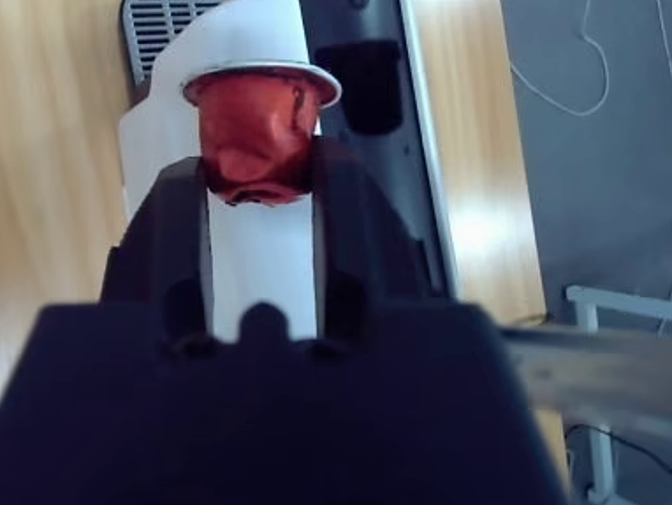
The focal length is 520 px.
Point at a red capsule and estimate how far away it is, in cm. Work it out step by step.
Location: (261, 138)
Endpoints: (254, 70), (259, 200)
Apparent span = √((259 - 254)² + (200 - 70)²) = 130 px
Actual span ≈ 2.9 cm
Distance from the camera = focal length · actual span / apparent span = 520 · 2.9 / 130 = 11.6 cm
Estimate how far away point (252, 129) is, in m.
0.11
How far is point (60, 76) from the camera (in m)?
0.35
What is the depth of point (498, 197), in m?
0.54
